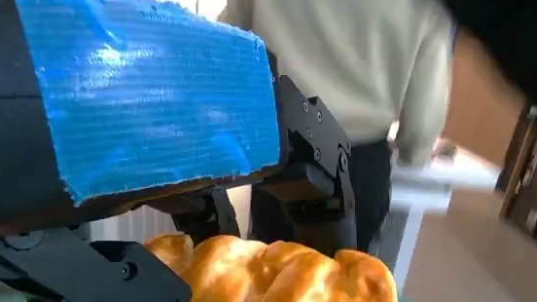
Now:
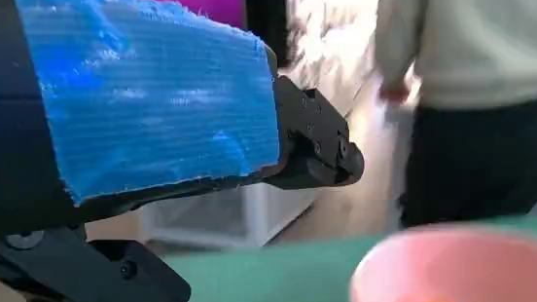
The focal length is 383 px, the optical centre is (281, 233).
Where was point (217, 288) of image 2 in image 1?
out of view
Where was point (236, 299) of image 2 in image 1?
out of view
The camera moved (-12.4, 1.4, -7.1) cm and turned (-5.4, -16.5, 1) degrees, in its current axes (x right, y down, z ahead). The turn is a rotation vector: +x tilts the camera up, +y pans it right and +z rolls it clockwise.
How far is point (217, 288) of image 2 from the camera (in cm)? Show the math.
Match in image 1: out of view, so can't triangulate
Depth by eye ≈ 42.6 cm
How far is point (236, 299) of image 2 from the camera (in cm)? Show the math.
Match in image 1: out of view, so can't triangulate
Depth by eye ≈ 40.9 cm
